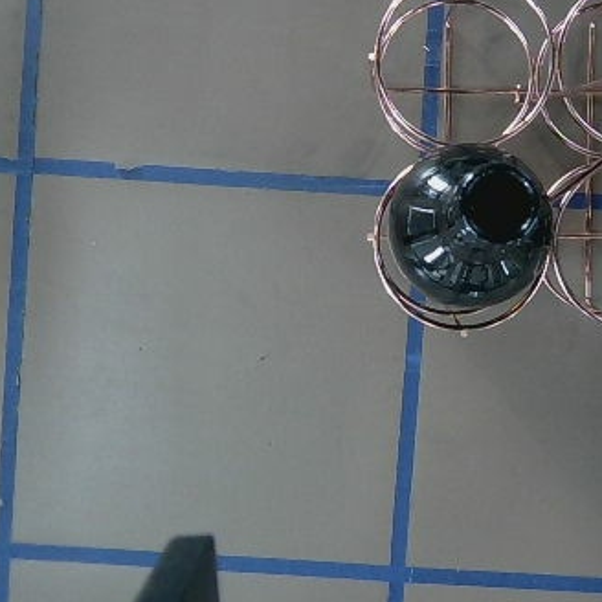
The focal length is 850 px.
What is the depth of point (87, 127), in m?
0.515
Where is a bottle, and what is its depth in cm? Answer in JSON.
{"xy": [470, 208], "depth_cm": 26.7}
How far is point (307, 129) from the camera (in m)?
0.517
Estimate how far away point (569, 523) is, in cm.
52.7
